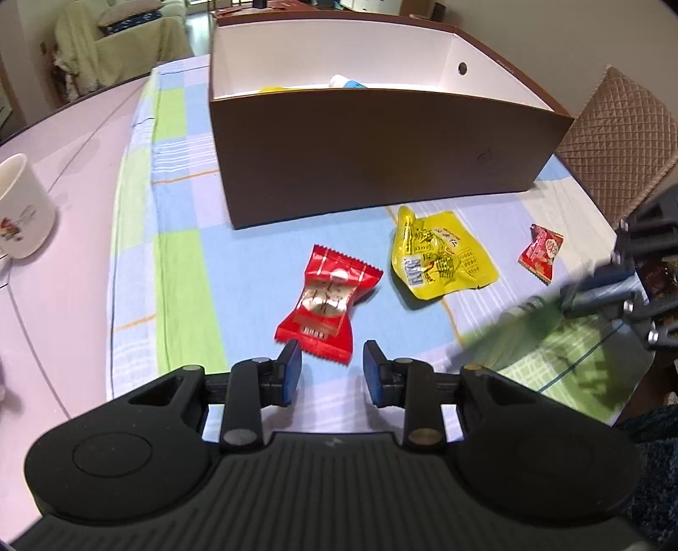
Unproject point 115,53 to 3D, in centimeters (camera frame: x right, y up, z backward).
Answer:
(-121.2, 116.0, -108.3)

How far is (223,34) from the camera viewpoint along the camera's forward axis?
11.26 inches

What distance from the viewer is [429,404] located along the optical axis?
7.1 centimetres

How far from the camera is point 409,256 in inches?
9.28

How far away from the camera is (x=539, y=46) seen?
5.058 ft

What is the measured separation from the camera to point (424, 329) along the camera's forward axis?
0.734 feet

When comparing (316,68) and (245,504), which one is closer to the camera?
(245,504)

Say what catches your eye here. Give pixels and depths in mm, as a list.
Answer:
- box (373, 156): 224 mm
- cloth (182, 237): 240 mm

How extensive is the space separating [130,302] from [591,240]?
20.11 inches

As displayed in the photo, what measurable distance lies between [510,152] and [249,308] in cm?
27.8

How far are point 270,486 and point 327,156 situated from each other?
0.20 meters

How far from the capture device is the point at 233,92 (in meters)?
0.36

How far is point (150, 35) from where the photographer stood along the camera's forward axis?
1133 mm

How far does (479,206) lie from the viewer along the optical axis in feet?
0.99

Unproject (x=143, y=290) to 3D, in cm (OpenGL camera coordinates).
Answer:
(-15.1, -2.0, -21.1)

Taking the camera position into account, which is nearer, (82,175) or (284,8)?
(82,175)

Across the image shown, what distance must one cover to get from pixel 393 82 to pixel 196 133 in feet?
0.99

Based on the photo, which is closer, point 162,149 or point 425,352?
point 425,352
